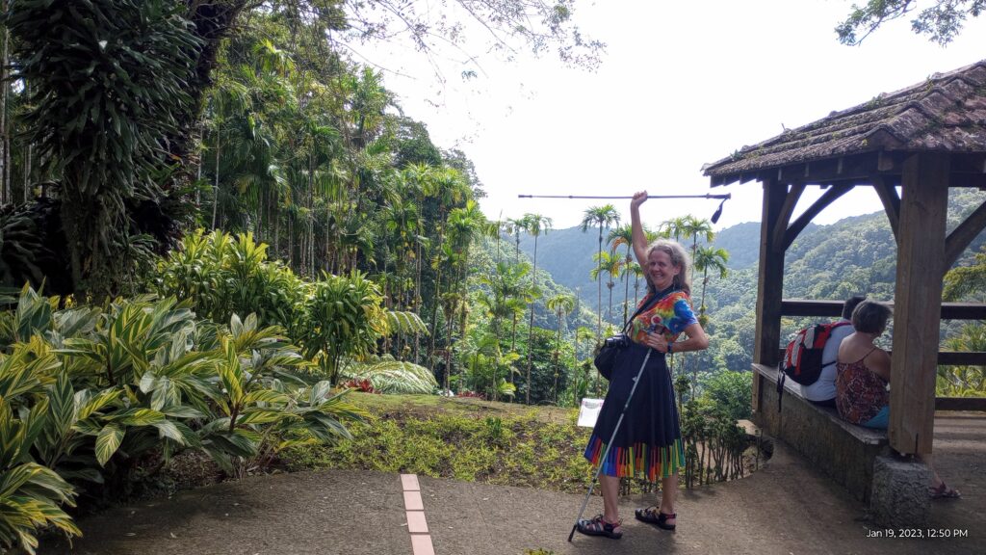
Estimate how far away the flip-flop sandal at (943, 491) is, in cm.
486.3
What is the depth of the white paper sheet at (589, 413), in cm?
541.0
